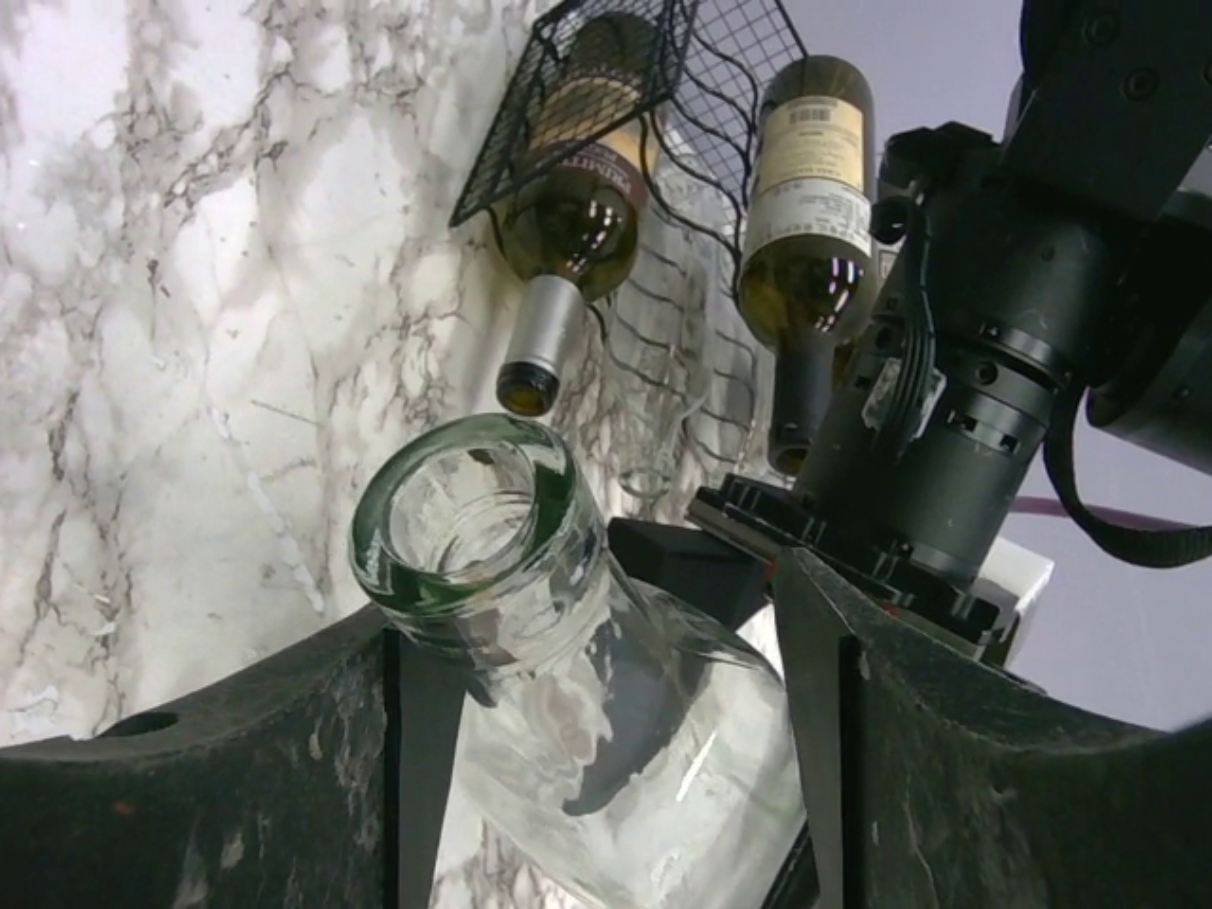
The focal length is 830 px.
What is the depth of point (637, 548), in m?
0.218
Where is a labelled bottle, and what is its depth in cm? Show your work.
Location: (805, 288)
Edge pixels: (743, 266), (872, 266)
Apparent span = 872 - 743 = 129 px
Physical span ≈ 6.6 cm
Depth = focal length × physical span / apparent span = 830 × 6.6 / 129 = 42.5 cm
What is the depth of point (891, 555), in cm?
19.8
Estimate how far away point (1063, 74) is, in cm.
17.5
